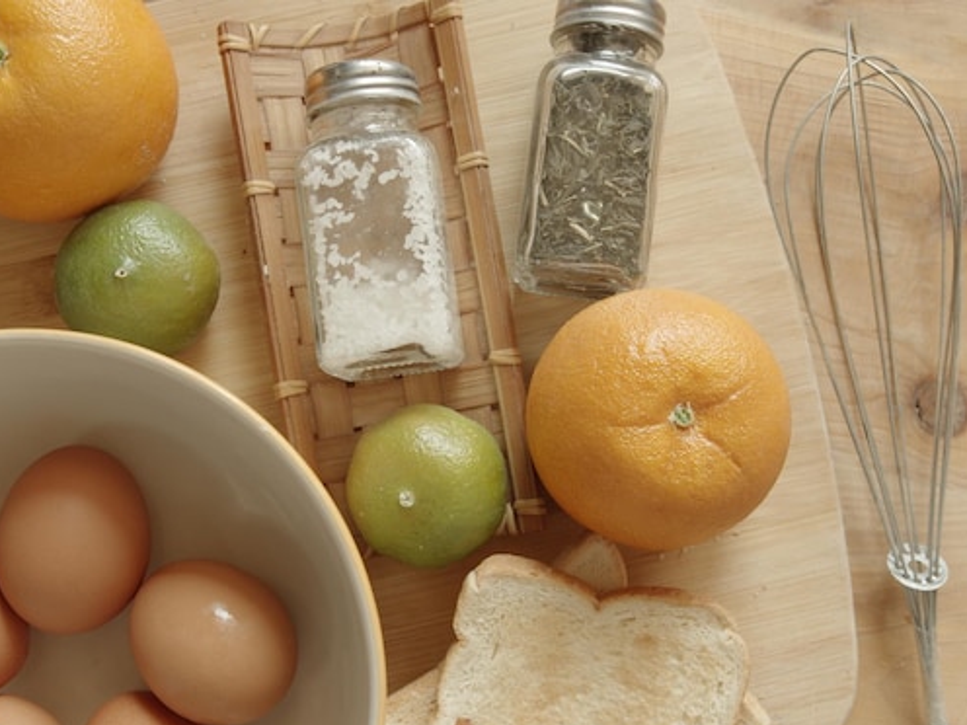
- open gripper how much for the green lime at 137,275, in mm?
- 49 mm
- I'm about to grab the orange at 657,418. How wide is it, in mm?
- 76 mm wide.
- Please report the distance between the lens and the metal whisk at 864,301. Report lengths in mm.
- I'd estimate 584 mm.
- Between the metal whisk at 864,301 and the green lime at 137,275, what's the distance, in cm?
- About 23.5 cm, straight-line.
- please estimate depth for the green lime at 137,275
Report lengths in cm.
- Looks like 51.9 cm.
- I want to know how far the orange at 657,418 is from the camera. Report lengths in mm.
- It's 507 mm away.
